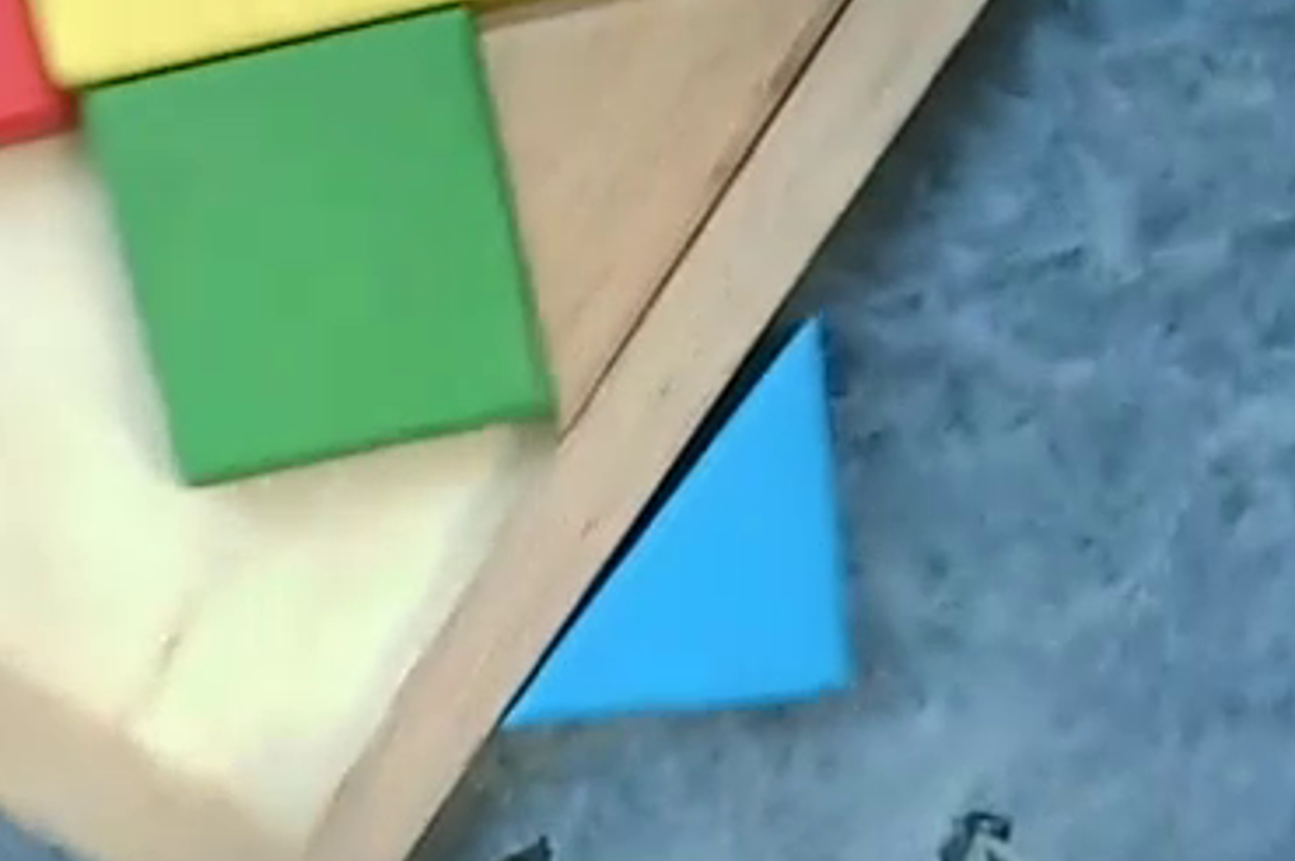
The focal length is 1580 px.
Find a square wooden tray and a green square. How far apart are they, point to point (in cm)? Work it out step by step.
Square wooden tray: pixel (894, 26), depth ≈ 13.7 cm
Green square: pixel (320, 232), depth ≈ 14.5 cm
Offset across the image ≈ 5.4 cm
Depth offset = 14.5 - 13.7 = 0.8 cm
Straight-line distance = sqrt(offset across the image^2 + depth offset^2) = sqrt(5.4^2 + 0.8^2) = 5.5 cm
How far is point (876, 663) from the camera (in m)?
0.15
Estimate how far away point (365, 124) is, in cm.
14.3
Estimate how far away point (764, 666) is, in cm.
15.1
